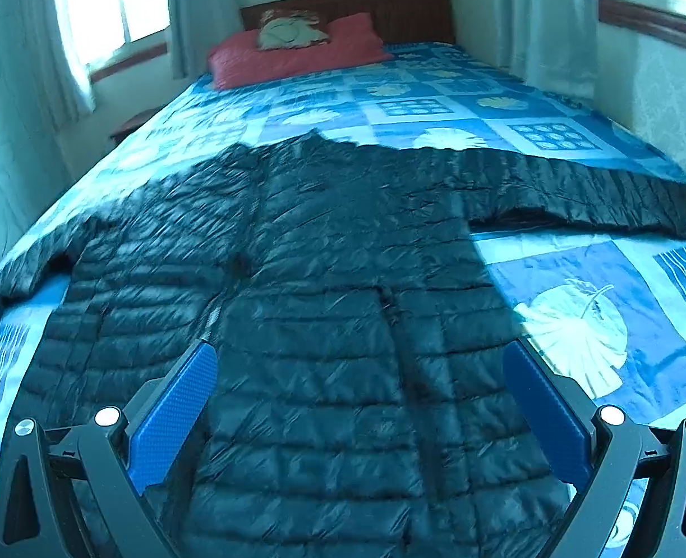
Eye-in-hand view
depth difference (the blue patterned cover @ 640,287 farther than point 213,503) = 9 cm.
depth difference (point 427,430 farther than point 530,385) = 12 cm.
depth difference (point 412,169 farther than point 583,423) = 38 cm.
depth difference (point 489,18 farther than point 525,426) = 79 cm.
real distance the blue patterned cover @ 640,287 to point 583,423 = 33 cm.
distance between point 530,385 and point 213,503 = 20 cm.
